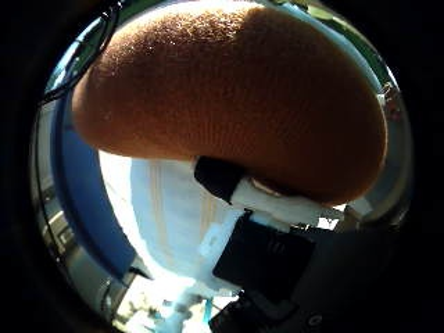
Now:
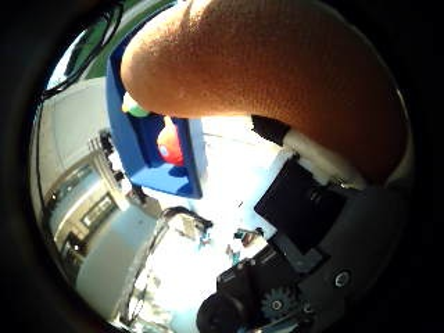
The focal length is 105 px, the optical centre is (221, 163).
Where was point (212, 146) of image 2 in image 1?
[134, 239]
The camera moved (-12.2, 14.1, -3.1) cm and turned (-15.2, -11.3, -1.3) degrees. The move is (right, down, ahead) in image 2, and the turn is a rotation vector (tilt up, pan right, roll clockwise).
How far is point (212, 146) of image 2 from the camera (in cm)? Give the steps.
Match in image 1: (134, 239)
Lens distortion: too large to triangulate
Depth by eye ~ 23.4 cm
